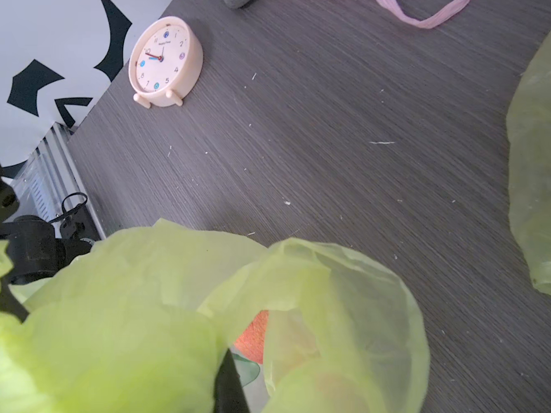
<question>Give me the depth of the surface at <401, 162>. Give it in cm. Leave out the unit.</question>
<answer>31.4</answer>
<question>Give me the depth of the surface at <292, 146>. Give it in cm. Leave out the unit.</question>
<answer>35.1</answer>
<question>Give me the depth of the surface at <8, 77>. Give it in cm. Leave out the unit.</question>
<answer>40.4</answer>
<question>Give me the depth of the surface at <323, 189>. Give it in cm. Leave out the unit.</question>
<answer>33.2</answer>
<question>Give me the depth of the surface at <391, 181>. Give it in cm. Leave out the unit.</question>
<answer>31.4</answer>
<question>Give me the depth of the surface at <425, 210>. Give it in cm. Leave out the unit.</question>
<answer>30.1</answer>
